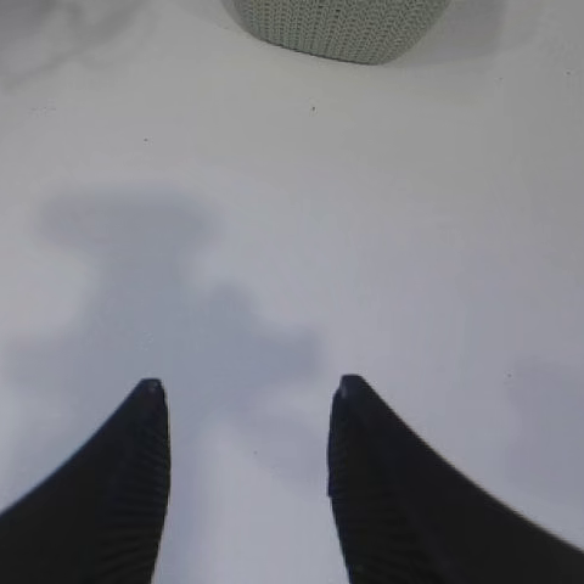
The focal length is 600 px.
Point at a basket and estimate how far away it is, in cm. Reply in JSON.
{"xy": [357, 31], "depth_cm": 36.2}
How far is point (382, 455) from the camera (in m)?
0.09
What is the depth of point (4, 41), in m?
0.39
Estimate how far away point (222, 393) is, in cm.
32.4
